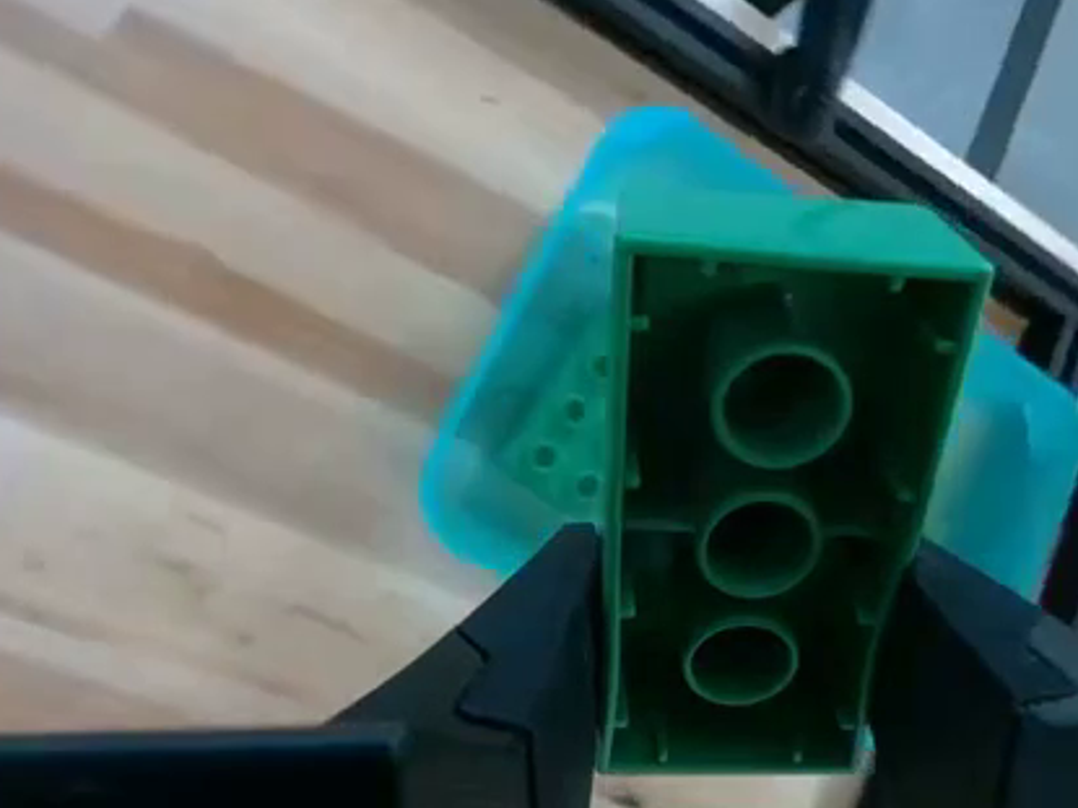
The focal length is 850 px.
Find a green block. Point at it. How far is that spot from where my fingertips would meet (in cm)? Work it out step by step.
Where the fingertips would meet: pixel (723, 554), depth ≈ 10.9 cm
Green block: pixel (796, 302), depth ≈ 8.2 cm
Ahead = object depth - fingertip depth = 8.2 - 10.9 = -2.7 cm
Right of the fingertips ≈ 0.5 cm
Down from the fingertips ≈ -2.9 cm
Straight-line distance = √(ahead² + right² + down²) = √((-2.7)² + 0.5² + (-2.9)²) = 4.0 cm
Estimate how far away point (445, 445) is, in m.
0.263
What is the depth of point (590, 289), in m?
0.280
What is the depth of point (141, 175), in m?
0.232
